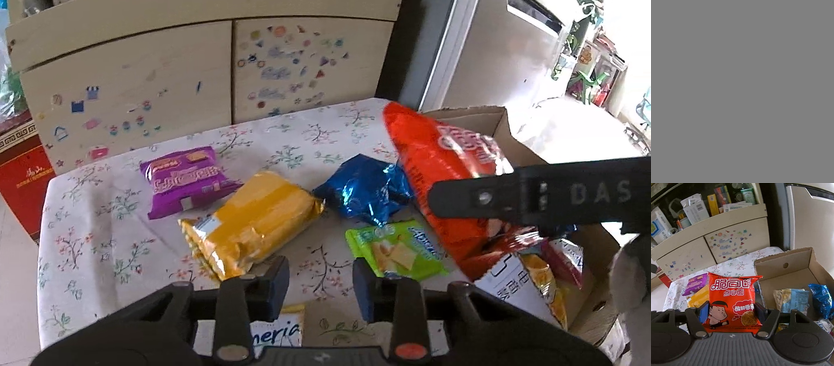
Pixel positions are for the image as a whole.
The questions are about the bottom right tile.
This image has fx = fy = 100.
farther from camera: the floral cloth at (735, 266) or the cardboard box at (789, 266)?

floral cloth

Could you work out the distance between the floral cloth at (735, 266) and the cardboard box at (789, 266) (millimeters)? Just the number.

207

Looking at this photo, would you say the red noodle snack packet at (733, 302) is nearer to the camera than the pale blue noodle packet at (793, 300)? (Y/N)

Y

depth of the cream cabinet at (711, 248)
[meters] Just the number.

0.398

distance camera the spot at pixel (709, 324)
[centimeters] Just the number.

10.6

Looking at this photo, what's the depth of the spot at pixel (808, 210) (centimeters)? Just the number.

27.2

